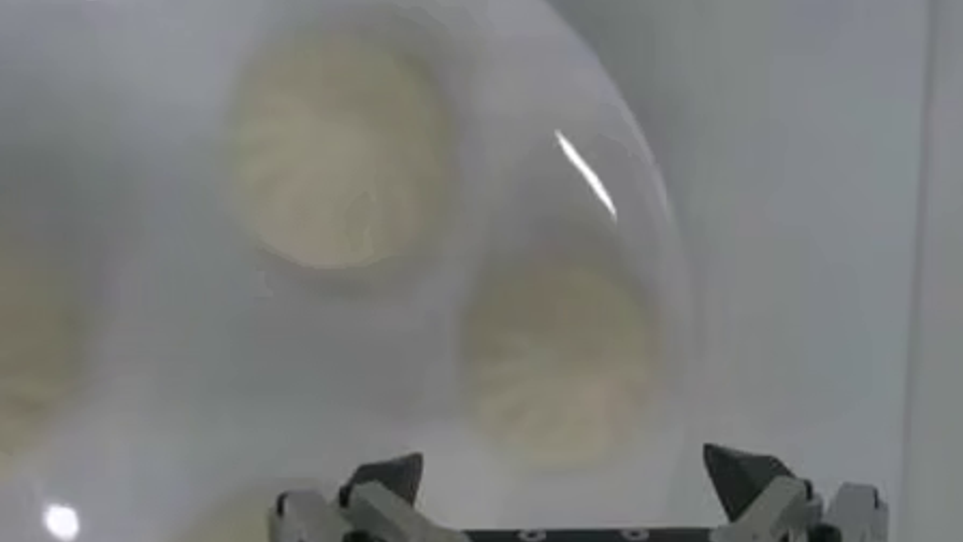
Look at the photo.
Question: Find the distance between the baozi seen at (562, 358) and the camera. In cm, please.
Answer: 29.1

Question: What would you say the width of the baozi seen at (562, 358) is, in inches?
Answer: 3.3

